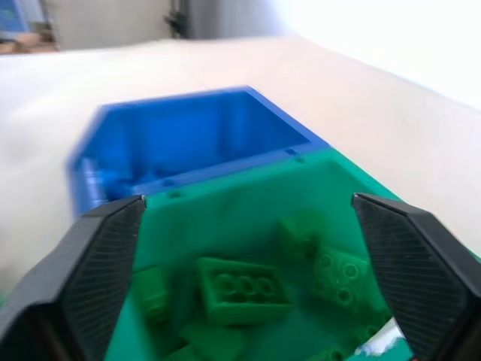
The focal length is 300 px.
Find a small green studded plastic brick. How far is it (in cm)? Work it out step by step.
Location: (244, 293)
Endpoints: (245, 262), (245, 323)
Apparent size = 323 - 262 = 61 px
Real size: about 3.4 cm
Depth = focal length * real size / apparent size = 300 * 3.4 / 61 = 16.7 cm
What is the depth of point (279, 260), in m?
0.211
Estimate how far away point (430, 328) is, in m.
0.064
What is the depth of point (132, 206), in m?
0.087
